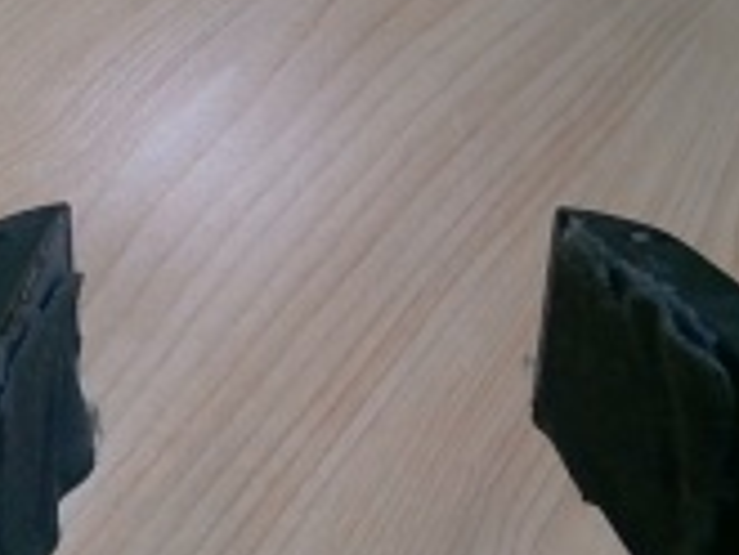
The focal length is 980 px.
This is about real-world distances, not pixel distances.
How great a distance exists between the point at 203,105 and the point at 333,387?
7.4cm

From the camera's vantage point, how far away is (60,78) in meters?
0.214

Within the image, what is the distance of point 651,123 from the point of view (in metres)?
0.286

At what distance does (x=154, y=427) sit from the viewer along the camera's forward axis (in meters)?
0.185

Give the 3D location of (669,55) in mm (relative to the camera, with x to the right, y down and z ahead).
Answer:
(86, -66, 303)

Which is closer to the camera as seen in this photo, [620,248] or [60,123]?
[620,248]

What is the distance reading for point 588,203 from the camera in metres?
0.261

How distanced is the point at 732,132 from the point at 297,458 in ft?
0.572

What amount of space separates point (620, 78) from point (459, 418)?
126mm

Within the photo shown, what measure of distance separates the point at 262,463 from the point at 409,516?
0.032 m

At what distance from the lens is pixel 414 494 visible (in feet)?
0.660

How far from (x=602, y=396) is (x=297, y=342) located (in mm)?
115

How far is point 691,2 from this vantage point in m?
0.321

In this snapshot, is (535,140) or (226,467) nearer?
(226,467)

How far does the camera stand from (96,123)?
21.2 cm

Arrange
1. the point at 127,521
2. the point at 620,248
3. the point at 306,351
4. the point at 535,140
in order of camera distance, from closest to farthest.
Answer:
the point at 620,248, the point at 127,521, the point at 306,351, the point at 535,140

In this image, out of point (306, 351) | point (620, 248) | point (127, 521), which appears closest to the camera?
point (620, 248)

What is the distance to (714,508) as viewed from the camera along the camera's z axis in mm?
81

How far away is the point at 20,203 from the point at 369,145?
0.087 meters

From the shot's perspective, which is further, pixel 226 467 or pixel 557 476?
pixel 557 476

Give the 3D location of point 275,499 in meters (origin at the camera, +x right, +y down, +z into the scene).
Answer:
(-0.019, 0.043, 0.188)

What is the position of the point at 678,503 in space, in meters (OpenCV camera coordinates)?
(0.025, 0.019, 0.086)

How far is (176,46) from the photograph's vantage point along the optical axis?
0.232 metres
